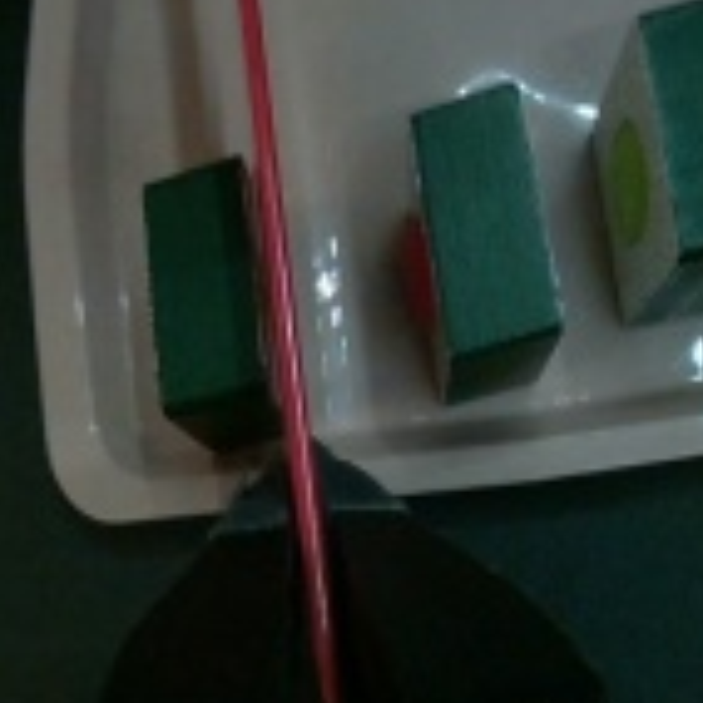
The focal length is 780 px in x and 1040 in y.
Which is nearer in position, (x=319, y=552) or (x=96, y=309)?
(x=319, y=552)

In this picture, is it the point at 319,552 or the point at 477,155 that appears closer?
the point at 319,552

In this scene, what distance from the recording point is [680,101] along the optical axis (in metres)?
0.17

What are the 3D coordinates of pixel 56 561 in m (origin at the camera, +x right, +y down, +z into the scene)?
(-0.075, 0.040, 0.191)

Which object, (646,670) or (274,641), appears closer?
(274,641)

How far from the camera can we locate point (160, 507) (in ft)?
0.60

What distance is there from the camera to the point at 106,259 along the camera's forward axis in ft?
0.66

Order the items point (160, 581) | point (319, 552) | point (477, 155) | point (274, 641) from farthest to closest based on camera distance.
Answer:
1. point (160, 581)
2. point (477, 155)
3. point (319, 552)
4. point (274, 641)

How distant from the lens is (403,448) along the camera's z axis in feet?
0.61

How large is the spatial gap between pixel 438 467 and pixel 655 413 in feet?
0.16

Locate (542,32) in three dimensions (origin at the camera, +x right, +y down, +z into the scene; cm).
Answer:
(4.9, -6.2, 21.3)

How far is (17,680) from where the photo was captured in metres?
0.18

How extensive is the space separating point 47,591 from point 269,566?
0.378 feet

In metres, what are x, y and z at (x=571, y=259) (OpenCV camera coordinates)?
(0.054, -0.017, 0.200)

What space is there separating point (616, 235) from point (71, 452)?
5.47 inches

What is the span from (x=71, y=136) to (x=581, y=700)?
17.4 cm

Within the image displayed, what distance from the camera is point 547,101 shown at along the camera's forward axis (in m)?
0.21

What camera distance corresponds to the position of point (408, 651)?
0.08 m

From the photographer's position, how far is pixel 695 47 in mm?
167

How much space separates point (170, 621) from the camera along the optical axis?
86mm

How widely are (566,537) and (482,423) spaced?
28 millimetres

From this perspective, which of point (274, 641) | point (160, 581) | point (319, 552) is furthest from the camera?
point (160, 581)
